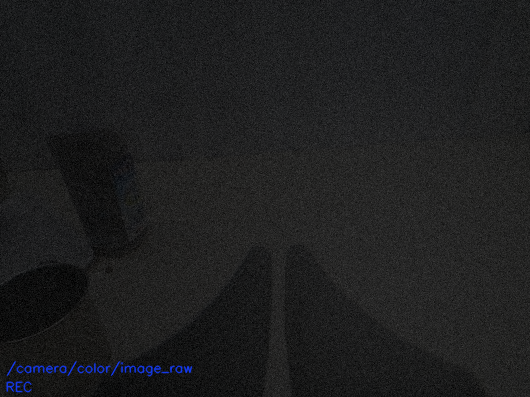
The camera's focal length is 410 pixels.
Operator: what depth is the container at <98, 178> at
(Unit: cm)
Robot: 42.6
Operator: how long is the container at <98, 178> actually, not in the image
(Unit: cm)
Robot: 18.3
